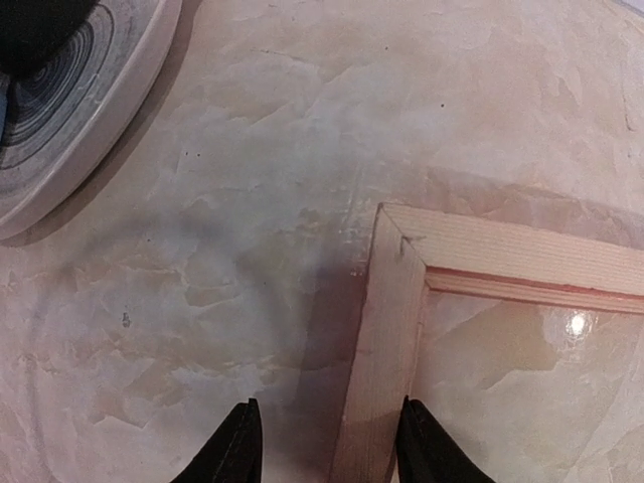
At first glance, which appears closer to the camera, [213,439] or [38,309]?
[213,439]

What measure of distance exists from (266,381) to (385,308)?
48mm

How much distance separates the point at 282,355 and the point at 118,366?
6.6 centimetres

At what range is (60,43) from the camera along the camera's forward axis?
136 millimetres

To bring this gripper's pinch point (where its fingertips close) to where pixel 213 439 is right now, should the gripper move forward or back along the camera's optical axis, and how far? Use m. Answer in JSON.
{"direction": "back", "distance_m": 0.023}

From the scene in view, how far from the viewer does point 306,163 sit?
0.394 feet

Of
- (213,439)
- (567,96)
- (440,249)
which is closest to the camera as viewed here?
(213,439)

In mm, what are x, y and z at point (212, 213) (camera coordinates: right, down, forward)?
(-39, -10, 120)

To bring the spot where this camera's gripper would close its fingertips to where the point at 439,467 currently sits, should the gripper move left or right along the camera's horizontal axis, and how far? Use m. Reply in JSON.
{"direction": "right", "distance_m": 0.022}

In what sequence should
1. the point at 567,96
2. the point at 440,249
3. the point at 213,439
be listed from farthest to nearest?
the point at 567,96, the point at 440,249, the point at 213,439

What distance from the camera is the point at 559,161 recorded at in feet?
0.366

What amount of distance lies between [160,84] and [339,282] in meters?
0.114

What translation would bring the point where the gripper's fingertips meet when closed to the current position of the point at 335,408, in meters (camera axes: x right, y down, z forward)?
(0.003, 0.002, 0.011)

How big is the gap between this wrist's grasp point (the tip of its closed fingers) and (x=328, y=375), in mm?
16

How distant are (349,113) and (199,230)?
6.8 cm

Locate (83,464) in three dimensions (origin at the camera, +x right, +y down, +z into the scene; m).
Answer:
(-0.104, 0.096, 0.108)

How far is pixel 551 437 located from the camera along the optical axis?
95 millimetres

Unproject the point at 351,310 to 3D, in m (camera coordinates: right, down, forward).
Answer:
(0.009, 0.021, 0.110)

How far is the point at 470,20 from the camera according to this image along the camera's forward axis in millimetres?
125

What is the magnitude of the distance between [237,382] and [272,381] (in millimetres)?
12

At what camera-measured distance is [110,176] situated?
0.128m

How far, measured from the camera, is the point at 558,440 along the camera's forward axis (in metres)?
0.094

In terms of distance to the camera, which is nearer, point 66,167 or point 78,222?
point 66,167

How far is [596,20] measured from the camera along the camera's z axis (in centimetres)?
12.1

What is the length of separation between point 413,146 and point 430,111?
0.016 meters

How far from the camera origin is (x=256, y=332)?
112mm

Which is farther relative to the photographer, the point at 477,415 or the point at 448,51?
the point at 448,51
